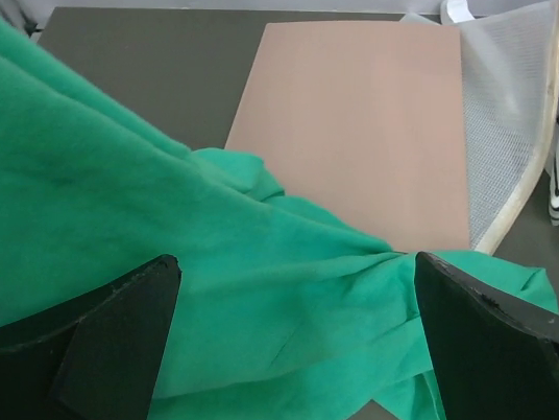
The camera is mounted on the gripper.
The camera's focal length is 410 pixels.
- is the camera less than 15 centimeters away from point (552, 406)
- yes
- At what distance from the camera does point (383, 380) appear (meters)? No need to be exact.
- 0.27 meters
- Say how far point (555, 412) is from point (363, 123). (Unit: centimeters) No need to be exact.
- 38 centimeters
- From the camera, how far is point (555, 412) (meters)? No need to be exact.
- 0.07 meters
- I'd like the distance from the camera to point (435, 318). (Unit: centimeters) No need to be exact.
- 12 centimeters
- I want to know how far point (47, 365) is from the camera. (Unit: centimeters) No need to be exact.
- 7 centimeters
